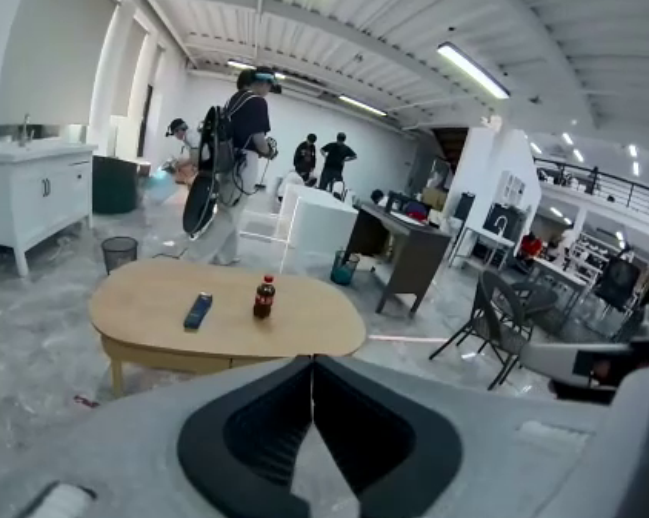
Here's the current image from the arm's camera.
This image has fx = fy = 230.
(1) which one closer to camera, the table @ (159, 315) or the spot at pixel (354, 53)?
Solution: the table @ (159, 315)
(2) How far is it from the table @ (159, 315) over to the spot at pixel (523, 243)? A rough figure will do.
Solution: 566 centimetres
(3) How far is the spot at pixel (452, 312) from where the picture was taken? A rough figure will do.
Solution: 225 centimetres
(4) Compared with the spot at pixel (523, 243), is the spot at pixel (394, 242) farther from the camera? True or false?
Solution: false
(5) How far from the camera would you say the spot at pixel (491, 263) is? A rough figure will do.
Solution: 348 centimetres
(6) Looking at this photo, what's the depth of the spot at pixel (225, 57)? A rough figure will do.
Solution: 371 centimetres
(7) how about the spot at pixel (469, 219), is it farther than 800 centimetres from the camera
True or false?
Solution: false
